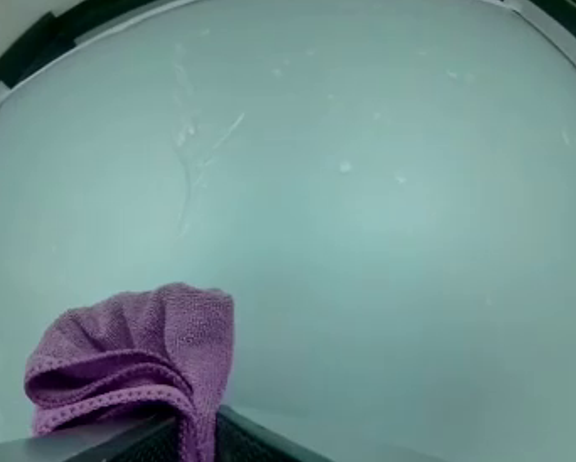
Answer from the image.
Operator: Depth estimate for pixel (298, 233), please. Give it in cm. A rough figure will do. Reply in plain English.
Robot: From the lens, pixel (298, 233) is about 21 centimeters away.
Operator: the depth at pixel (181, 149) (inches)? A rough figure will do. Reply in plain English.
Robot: The distance from the camera to pixel (181, 149) is 10 inches.
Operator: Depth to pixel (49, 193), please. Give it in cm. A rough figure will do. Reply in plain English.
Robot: The z-distance from the camera to pixel (49, 193) is 25 centimeters.
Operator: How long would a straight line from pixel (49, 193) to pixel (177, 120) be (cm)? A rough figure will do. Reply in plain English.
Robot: The distance of pixel (49, 193) from pixel (177, 120) is about 20 centimeters.
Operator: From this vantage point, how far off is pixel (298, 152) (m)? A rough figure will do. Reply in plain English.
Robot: Pixel (298, 152) lies at roughly 0.25 meters from the camera.
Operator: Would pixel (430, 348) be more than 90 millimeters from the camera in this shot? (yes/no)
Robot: yes
